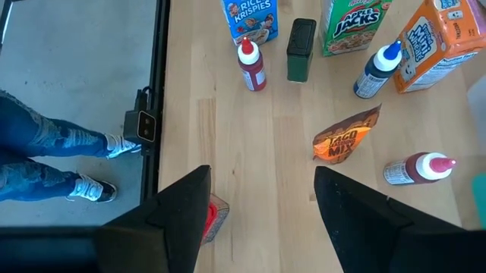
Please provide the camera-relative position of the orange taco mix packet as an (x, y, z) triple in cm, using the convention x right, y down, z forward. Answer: (11.6, 0.8, 29.9)
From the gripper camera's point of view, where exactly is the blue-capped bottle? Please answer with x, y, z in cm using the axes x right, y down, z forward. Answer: (16.8, -8.4, 29.3)
